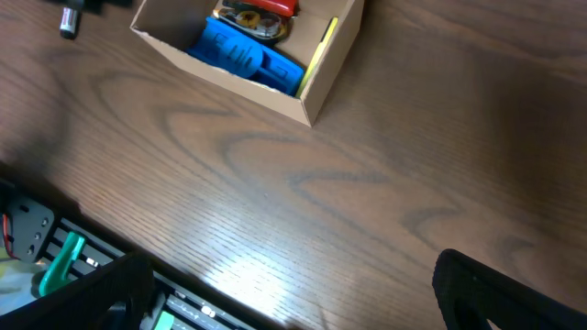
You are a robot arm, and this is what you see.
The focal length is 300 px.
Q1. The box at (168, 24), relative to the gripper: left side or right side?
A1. Left, judging by the image.

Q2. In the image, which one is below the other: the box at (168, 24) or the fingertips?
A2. In the image, the fingertips are below the box at (168, 24).

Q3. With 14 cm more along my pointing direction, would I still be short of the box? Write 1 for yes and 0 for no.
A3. 1

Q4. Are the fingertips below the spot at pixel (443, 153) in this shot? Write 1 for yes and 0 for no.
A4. 1.

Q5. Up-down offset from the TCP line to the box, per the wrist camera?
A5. Target offset 7.6 cm up.

